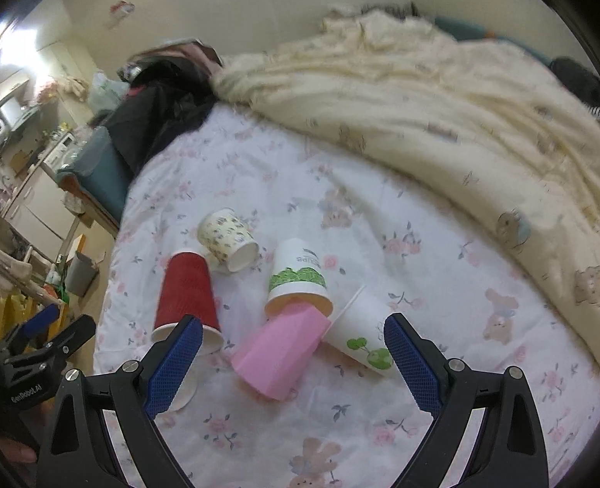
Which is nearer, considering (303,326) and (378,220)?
(303,326)

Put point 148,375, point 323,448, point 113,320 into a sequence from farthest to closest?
point 113,320, point 323,448, point 148,375

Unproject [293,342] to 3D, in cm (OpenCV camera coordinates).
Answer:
(-0.5, 9.0, 20.6)

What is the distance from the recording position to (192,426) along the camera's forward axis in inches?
8.20

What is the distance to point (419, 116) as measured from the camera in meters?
0.312

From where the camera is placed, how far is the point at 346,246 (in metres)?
0.312

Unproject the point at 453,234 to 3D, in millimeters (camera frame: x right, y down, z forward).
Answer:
(199, -13, 262)

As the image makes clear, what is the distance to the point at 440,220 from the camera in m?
0.277

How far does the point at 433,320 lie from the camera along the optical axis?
0.727 ft

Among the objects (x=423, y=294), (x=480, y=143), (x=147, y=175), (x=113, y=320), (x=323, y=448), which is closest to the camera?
(x=323, y=448)

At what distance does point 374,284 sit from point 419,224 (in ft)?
0.324

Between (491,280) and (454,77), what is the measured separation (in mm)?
531

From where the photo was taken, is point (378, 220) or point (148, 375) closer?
point (148, 375)

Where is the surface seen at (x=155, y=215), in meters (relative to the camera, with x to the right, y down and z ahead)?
(-0.299, -0.061, 0.428)

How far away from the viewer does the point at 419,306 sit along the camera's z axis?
23.6 cm

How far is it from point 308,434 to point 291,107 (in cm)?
55.2

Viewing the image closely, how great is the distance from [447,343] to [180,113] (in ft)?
3.528

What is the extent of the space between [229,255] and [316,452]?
0.833 feet

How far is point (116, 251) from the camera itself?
15.44 inches

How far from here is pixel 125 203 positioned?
1.601ft

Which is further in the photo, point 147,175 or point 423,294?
point 147,175

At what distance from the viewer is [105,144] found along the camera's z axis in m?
0.417

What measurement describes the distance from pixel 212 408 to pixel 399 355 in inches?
9.72
